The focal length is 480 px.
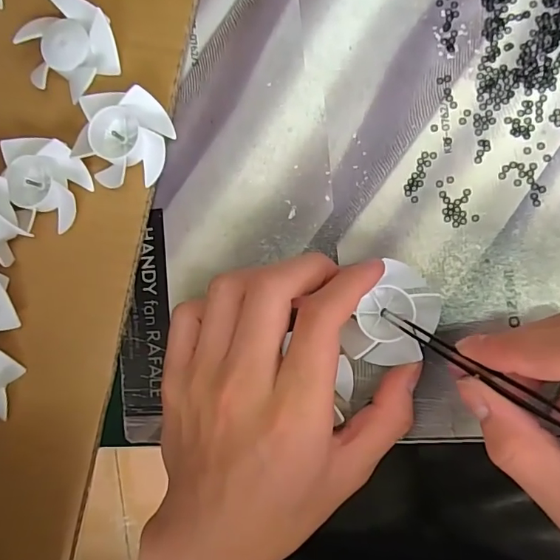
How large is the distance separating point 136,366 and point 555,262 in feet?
0.66

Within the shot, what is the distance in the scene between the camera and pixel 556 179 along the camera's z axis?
0.715 feet

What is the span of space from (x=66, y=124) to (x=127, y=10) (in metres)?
0.06

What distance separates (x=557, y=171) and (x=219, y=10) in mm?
176

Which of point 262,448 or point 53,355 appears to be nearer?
point 262,448

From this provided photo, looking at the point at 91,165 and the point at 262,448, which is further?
the point at 91,165

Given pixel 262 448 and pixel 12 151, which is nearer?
pixel 262 448

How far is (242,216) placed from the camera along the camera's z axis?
0.23 meters

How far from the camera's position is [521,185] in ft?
0.72

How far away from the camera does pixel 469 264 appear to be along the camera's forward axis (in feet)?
0.73

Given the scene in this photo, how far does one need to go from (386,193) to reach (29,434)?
0.698 feet

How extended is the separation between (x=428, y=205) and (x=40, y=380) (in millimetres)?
207

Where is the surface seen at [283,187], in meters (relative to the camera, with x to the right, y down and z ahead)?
(0.001, -0.045, 0.230)

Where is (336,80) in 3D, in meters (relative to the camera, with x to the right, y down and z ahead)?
(0.027, -0.095, 0.228)

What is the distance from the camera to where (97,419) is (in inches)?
9.14

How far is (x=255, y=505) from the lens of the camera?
18.4cm

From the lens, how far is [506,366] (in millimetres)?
165

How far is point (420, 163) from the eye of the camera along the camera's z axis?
0.22 meters

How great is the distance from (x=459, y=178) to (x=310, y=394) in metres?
0.12

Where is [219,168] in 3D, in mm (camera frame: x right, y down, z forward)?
(-30, -55, 234)

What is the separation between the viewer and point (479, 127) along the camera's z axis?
221 mm
